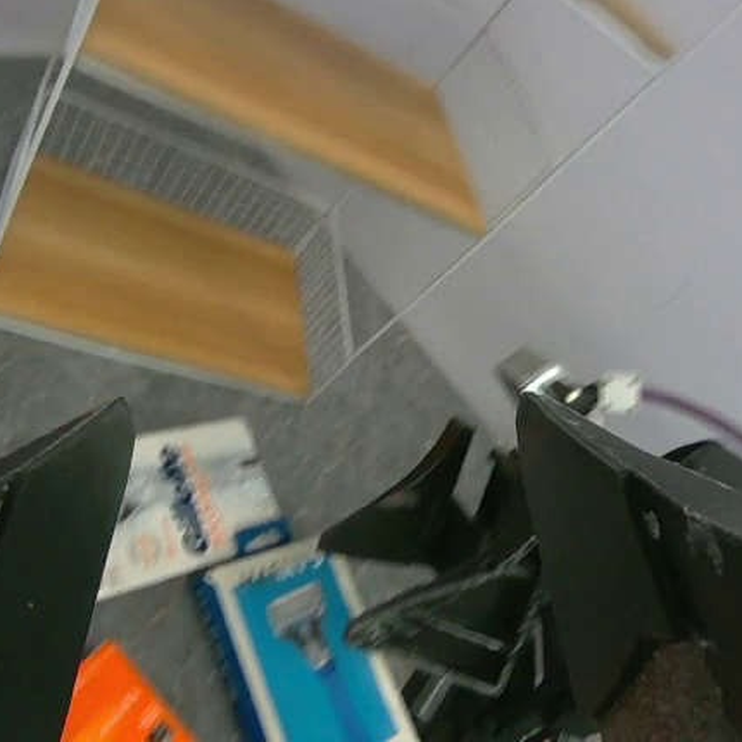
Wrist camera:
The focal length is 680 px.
How far are the fingers' ends from the Gillette blister pack @ 280,604? (in centimeters) Digits only.
37.3
